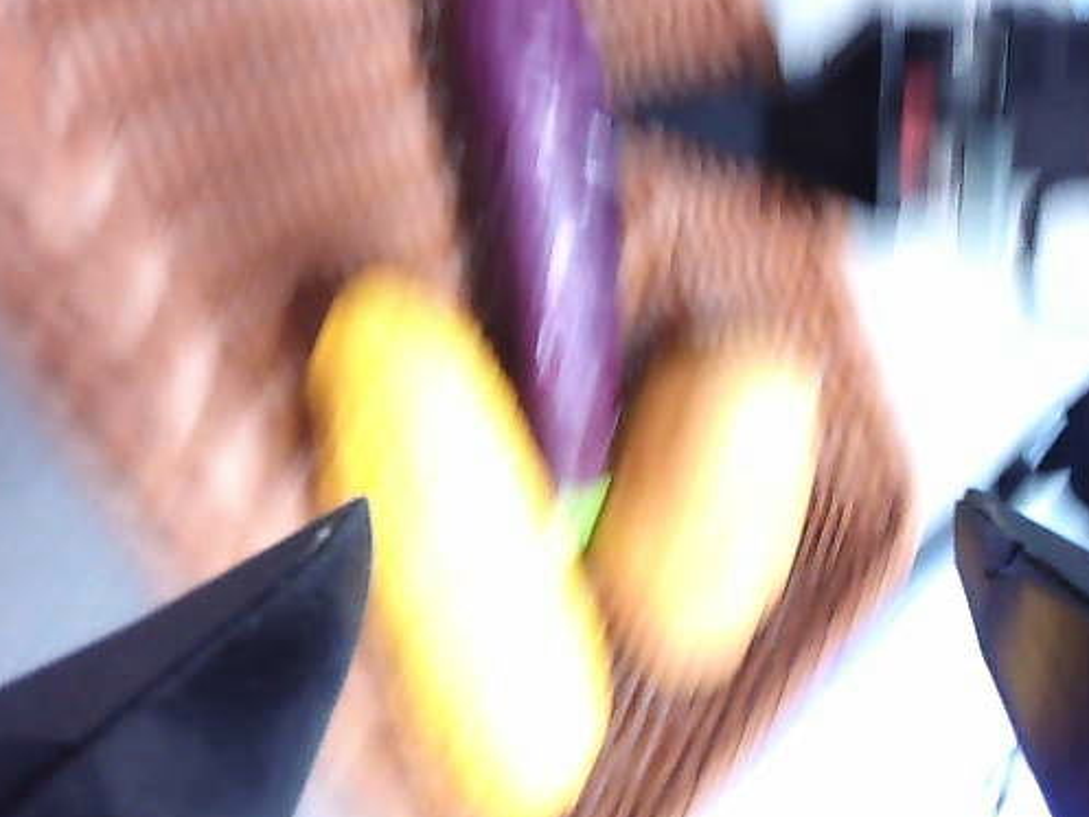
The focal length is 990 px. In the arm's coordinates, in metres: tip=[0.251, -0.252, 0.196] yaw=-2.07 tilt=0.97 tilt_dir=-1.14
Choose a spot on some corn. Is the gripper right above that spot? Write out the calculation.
Corn: at (463, 612)
Going straight down, the gripper lands at: (210, 618)
Gap right in the image: about 0.043 m
Gap up in the image: about -0.001 m
Image right, in the arm's axes = (cos(yaw), sin(yaw)) = (cos(-2.07), sin(-2.07)) = (-0.479, -0.878)
Image up, in the arm's axes = (-sin(yaw), cos(yaw)) = (0.878, -0.479)
Move = gap right * image right + gap up * image up = 0.043 * (-0.479, -0.878) + (-0.001) * (0.878, -0.479) = (-0.021, -0.037) m
Target = tip + move = (0.251, -0.252) + (-0.021, -0.037) = (0.230, -0.289) m
Length of the move = sqrt((-0.021)^2 + (-0.037)^2) = 0.043 m
Lined up (within 0.02 m)? 0.043 >= 0.02, so no
